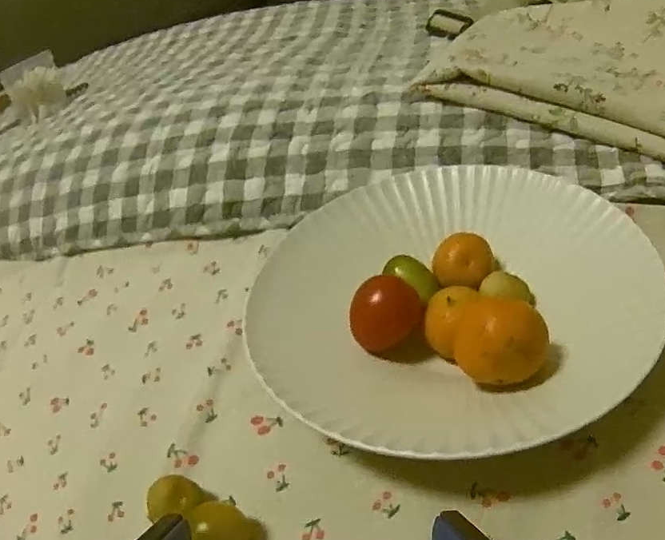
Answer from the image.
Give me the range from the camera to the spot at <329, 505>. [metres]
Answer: 0.249 meters
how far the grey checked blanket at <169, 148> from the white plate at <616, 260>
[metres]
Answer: 0.341 meters
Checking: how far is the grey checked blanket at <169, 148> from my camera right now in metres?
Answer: 0.464 meters
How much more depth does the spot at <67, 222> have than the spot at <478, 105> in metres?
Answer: 0.072 meters
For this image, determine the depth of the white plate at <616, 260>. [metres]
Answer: 0.287 meters
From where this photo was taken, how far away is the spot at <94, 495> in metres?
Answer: 0.278 meters
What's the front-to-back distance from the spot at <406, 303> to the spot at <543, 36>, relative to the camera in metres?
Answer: 0.191 meters
